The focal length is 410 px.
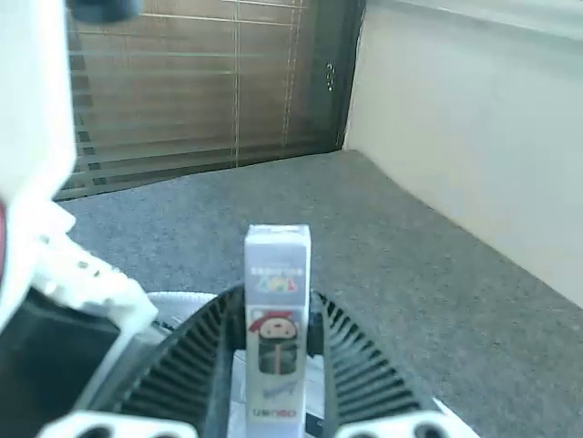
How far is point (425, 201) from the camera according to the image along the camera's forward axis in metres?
0.58

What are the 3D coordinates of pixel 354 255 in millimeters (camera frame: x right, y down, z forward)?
(60, 41, 464)

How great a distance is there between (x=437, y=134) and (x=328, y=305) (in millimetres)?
472

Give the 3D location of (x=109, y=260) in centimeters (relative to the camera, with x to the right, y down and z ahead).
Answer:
(-19.8, 4.2, 42.4)

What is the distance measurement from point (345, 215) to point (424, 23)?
25.8cm

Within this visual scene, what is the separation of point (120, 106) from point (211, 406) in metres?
0.55

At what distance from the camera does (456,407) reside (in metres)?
0.32

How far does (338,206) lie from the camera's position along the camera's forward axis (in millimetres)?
549

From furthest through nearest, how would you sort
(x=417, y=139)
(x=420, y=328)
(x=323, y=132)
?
(x=323, y=132) → (x=417, y=139) → (x=420, y=328)

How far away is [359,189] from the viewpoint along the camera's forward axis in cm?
59.4

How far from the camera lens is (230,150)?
64.7 cm

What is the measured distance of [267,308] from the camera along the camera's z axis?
0.361 feet

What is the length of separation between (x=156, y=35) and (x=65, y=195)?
24.6 centimetres

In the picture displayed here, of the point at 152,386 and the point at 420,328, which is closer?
the point at 152,386

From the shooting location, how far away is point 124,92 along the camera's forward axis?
54.0 centimetres

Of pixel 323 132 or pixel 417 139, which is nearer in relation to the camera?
pixel 417 139

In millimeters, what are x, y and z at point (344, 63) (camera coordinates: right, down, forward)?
(66, -240, 635)

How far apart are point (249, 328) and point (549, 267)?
439 mm

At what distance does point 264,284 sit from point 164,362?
3.1 centimetres

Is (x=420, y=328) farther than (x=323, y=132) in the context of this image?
No

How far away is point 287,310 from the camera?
0.11 m

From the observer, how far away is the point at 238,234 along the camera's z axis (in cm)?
47.8

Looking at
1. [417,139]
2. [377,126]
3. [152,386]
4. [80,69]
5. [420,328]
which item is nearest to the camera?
[152,386]
